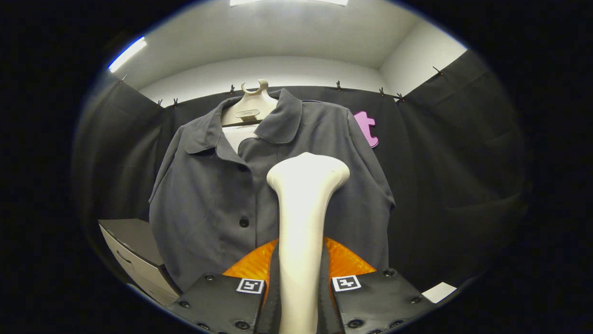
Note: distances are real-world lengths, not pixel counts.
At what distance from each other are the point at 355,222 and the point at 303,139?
6.61 inches

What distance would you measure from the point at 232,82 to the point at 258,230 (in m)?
1.97

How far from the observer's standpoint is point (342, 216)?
20.5 centimetres

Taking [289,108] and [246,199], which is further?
[289,108]

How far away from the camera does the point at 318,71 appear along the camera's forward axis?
1.66 m

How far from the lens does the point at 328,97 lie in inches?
38.36

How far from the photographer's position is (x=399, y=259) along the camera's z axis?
694mm

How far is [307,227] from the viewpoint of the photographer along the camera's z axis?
0.375 feet

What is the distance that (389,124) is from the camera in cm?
92.8

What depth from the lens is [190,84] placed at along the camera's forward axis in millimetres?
1495

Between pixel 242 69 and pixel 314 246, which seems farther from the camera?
pixel 242 69

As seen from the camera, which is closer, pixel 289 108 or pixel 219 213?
pixel 219 213

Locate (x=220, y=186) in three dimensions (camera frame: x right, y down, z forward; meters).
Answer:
(-0.121, 0.035, 0.226)

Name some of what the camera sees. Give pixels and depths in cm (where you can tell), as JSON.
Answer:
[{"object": "dark grey button-up shirt", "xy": [213, 186], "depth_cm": 22.7}, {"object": "white label", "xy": [439, 292]}, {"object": "white garment steamer", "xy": [304, 210], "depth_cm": 12.5}, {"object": "white cabinet", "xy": [131, 254]}, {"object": "pale hanger", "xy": [249, 107]}]

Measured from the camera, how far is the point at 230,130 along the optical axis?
0.881ft

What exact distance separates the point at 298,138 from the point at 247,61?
2266 millimetres

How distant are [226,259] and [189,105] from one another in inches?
52.04

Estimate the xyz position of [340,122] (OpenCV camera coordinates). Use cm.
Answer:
(7.9, -9.4, 26.6)
